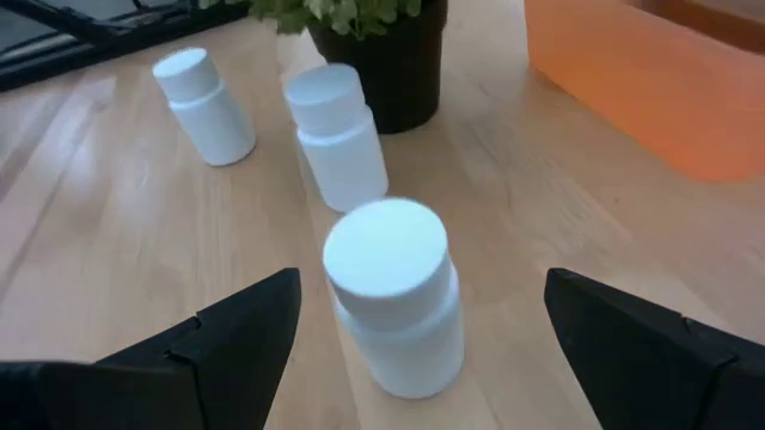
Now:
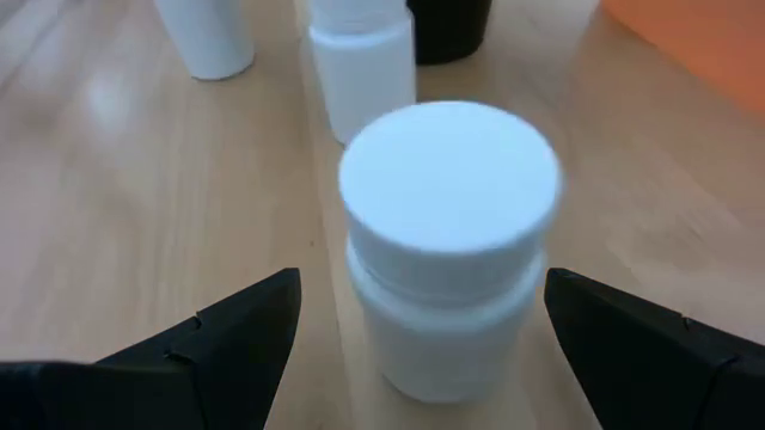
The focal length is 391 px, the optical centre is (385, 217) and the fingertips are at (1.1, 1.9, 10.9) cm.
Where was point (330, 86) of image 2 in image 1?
[318, 171]
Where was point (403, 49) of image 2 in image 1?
[369, 140]
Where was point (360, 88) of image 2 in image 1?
[341, 171]
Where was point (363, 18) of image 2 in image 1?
[335, 124]
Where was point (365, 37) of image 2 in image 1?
[338, 136]
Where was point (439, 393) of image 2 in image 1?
[414, 388]
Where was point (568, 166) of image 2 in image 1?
[507, 205]
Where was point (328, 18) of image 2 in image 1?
[309, 126]
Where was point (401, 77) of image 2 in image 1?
[371, 159]
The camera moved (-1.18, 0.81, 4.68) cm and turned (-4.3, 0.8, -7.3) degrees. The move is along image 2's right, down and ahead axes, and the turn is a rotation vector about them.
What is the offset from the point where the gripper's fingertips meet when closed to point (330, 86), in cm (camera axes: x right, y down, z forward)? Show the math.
In image 1: (318, 171)
Lens distortion: small
Without the rotation = (318, 171) rotated by (4.3, -0.8, 7.3) degrees = (320, 132)
Disparity in y = 132 - 86 = 46 px
Pixels from centre = 132 - 217 = -85 px
Depth = (focal length * move down - pixels from centre * move ahead) / disparity = (391 * 0.81 - (-85) * 4.68) / 46 = (316.71 - (-397.8)) / 46 = 714.51 / 46 = 15.5 cm
Right of the camera = (x - centre x) * depth / focal length = (330 - 385) * 15.5 / 391 = -2.2 cm
Down from the camera = (y - centre y) * depth / focal length = (86 - 217) * 15.5 / 391 = -5.2 cm
Offset = (right, down, depth) - fingertips = (-2.2, -5.2, 15.5) - (1.1, 1.9, 10.9) = (-3.3, -7.1, 4.6) cm
Between the fingers? no
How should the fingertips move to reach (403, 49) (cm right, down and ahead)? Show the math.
In image 1: (369, 140)
Lens distortion: small
Without the rotation = (369, 140) rotated by (4.3, -0.8, 7.3) degrees = (375, 107)
Disparity in y = 107 - 49 = 58 px
Pixels from centre = 107 - 217 = -110 px
Depth = (focal length * move down - pixels from centre * move ahead) / disparity = (391 * 0.81 - (-110) * 4.68) / 58 = (316.71 - (-514.8)) / 58 = 831.51 / 58 = 14.3 cm
Right of the camera = (x - centre x) * depth / focal length = (403 - 385) * 14.3 / 391 = 0.7 cm
Down from the camera = (y - centre y) * depth / focal length = (49 - 217) * 14.3 / 391 = -6.1 cm
Offset = (right, down, depth) - fingertips = (0.7, -6.1, 14.3) - (1.1, 1.9, 10.9) = (-0.4, -8.0, 3.4) cm
Between the fingers? no
